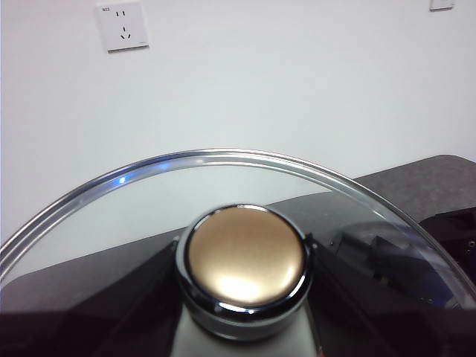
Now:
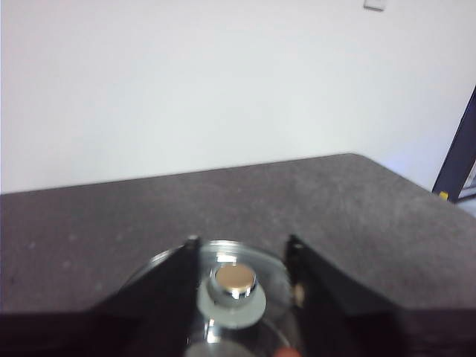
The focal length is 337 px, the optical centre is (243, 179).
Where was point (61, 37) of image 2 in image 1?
[166, 110]
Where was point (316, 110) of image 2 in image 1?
[395, 121]
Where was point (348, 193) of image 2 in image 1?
[442, 200]
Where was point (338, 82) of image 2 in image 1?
[415, 89]
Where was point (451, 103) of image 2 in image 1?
out of view
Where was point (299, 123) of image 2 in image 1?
[379, 137]
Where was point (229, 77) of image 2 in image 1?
[304, 110]
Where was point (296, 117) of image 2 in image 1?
[375, 132]
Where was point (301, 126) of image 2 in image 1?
[382, 138]
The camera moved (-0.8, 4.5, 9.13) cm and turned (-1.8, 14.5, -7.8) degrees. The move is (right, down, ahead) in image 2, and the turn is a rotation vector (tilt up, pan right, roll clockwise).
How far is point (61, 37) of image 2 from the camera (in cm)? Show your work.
Same point in image 1: (166, 110)
Lens distortion: small
With the camera's turn undone = (166, 110) rotated by (1.8, -14.5, 7.8) degrees = (80, 75)
Parallax in y = 75 − 37 = 38 px
Pixels from centre = 75 − 179 = -104 px
Depth = (focal length × move down − pixels from centre × move ahead) ÷ parallax = (337 × 4.5 − (-104) × 9.13) ÷ 38 = (1516.5 − (-949.52)) ÷ 38 = 2466.02 ÷ 38 = 64.9 cm
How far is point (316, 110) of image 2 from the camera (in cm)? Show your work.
Same point in image 1: (395, 121)
Lens distortion: small
With the camera's turn undone = (395, 121) rotated by (1.8, -14.5, 7.8) degrees = (308, 129)
Parallax in y = 129 − 110 = 19 px
Pixels from centre = 129 − 179 = -50 px
Depth = (focal length × move down − pixels from centre × move ahead) ÷ parallax = (337 × 4.5 − (-50) × 9.13) ÷ 19 = (1516.5 − (-456.5)) ÷ 19 = 1973 ÷ 19 = 103.8 cm
